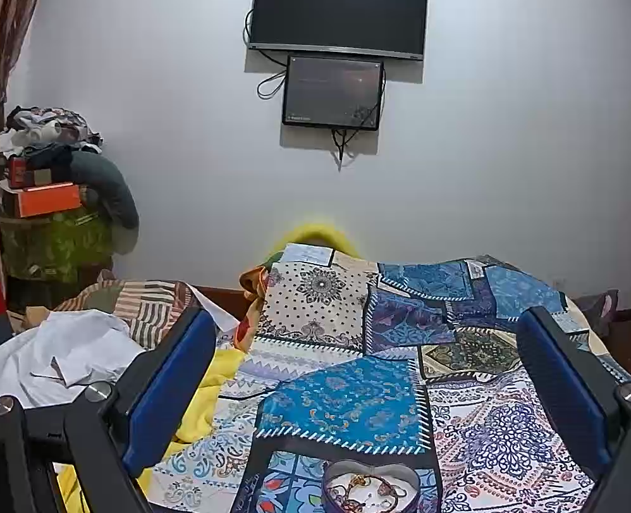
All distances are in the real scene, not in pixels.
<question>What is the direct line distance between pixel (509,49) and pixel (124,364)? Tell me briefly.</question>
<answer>Straight-line distance, pixel (509,49) to pixel (124,364): 1.86 m.</answer>
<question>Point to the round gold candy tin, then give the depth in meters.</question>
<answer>I can't tell, because I don't see any round gold candy tin.</answer>
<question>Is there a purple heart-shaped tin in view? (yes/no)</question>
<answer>Yes.</answer>
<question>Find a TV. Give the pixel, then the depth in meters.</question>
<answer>(339,7), 1.35 m</answer>
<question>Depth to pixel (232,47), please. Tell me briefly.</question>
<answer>The z-distance from the camera to pixel (232,47) is 1.49 m.</answer>
